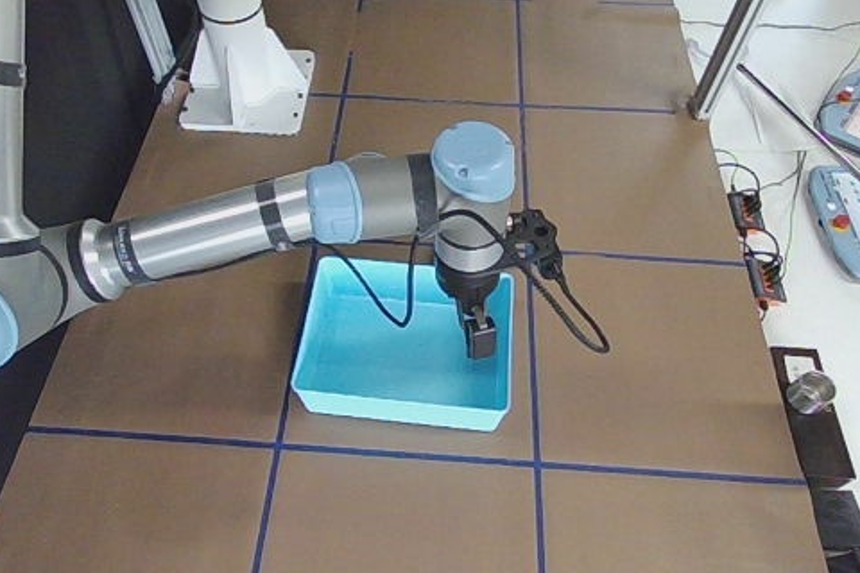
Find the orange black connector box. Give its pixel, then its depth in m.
(746, 206), 1.383 m
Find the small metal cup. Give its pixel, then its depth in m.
(812, 391), 1.089 m
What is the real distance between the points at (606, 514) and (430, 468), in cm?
26.3
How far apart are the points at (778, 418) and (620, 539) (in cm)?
33.8
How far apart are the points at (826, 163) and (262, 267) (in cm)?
125.4
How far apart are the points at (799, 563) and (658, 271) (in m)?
0.505
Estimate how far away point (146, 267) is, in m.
0.732
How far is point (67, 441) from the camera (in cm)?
102.8
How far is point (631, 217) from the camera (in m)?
1.287
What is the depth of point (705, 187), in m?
1.327
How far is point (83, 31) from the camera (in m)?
1.285
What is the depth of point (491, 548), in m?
0.938
